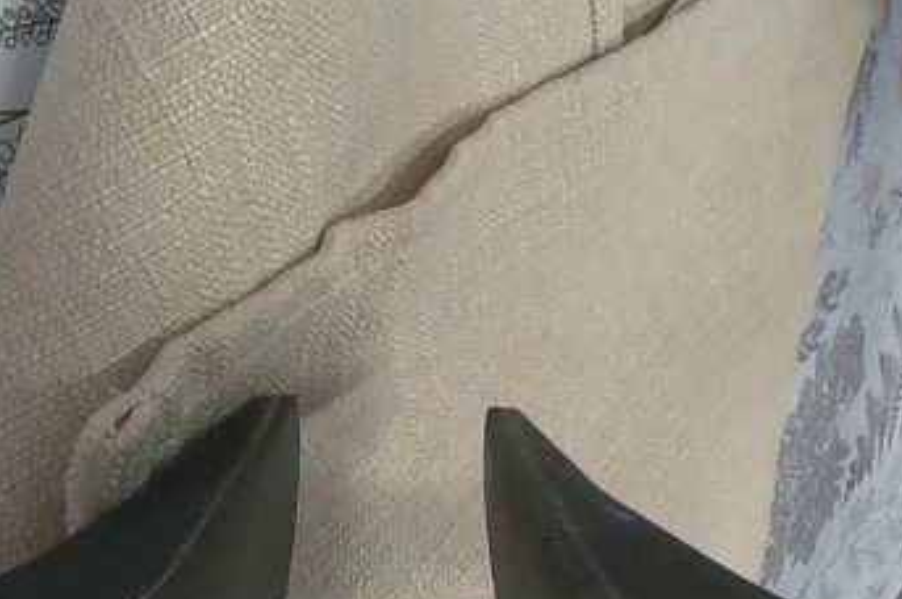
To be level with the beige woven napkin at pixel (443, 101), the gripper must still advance 46mm.
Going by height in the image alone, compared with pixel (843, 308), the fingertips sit lower.
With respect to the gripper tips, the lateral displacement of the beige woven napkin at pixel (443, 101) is 9mm to the right.
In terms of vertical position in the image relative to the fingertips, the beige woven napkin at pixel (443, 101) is further up.
